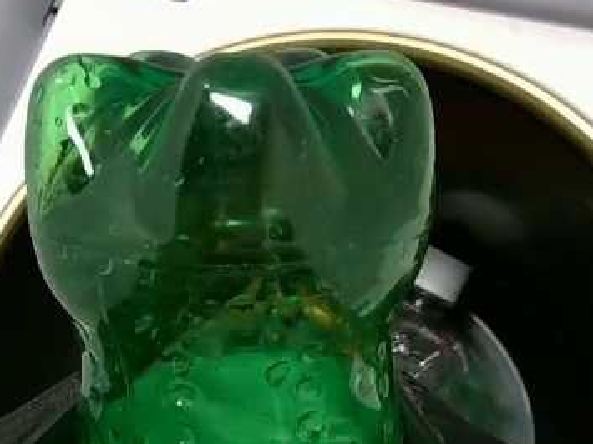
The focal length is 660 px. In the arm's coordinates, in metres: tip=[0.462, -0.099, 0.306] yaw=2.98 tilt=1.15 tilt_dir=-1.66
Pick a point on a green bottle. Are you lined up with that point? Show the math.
Green bottle: at (233, 204)
Where the gripper would land if lowered vertically: (246, 383)
Offset right in the picture ≈ 0.011 m
Offset up in the picture ≈ 0.017 m
Picture right, in the arm's axes = (cos(yaw), sin(yaw)) = (cos(2.98), sin(2.98)) = (-0.987, 0.161)
Picture up, in the arm's axes = (-sin(yaw), cos(yaw)) = (-0.161, -0.987)
Move = offset right · picture right + offset up · picture up = 0.011 · (-0.987, 0.161) + 0.017 · (-0.161, -0.987) = (-0.014, -0.015) m
New position = tip + move = (0.462, -0.099) + (-0.014, -0.015) = (0.448, -0.114) m
Distance to move = √((-0.014)² + (-0.015)²) = 0.021 m
Lined up (within 0.02 m)? 0.021 ≥ 0.02, so no
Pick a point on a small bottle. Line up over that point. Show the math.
Small bottle: at (446, 349)
Where the gripper would land if lowered vertically: (246, 383)
Offset right in the picture ≈ 0.061 m
Offset up in the picture ≈ 0.041 m
Picture right, in the arm's axes = (cos(yaw), sin(yaw)) = (cos(2.98), sin(2.98)) = (-0.987, 0.161)
Picture up, in the arm's axes = (-sin(yaw), cos(yaw)) = (-0.161, -0.987)
Move = offset right · picture right + offset up · picture up = 0.061 · (-0.987, 0.161) + 0.041 · (-0.161, -0.987) = (-0.067, -0.031) m
New position = tip + move = (0.462, -0.099) + (-0.067, -0.031) = (0.395, -0.130) m
Distance to move = √((-0.067)² + (-0.031)²) = 0.074 m
Lined up already (within 0.02 m)? 0.074 ≥ 0.02, so no
